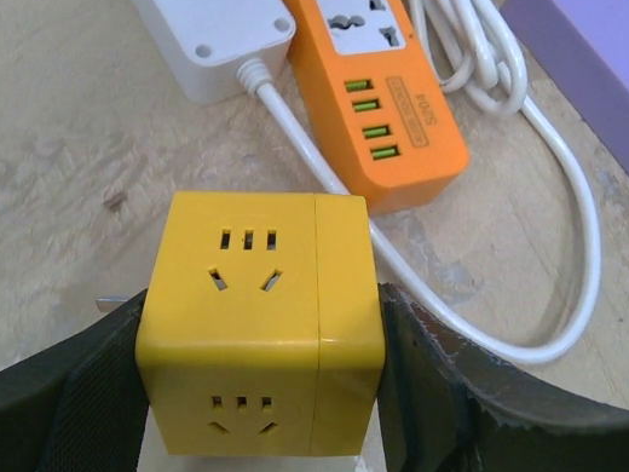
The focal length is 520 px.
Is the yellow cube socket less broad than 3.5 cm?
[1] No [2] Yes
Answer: 1
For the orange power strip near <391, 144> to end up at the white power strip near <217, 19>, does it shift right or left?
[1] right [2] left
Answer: 2
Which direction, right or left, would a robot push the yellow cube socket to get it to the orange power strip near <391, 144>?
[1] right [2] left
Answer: 1
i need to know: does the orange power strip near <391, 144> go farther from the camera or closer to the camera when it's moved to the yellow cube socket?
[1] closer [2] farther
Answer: 1
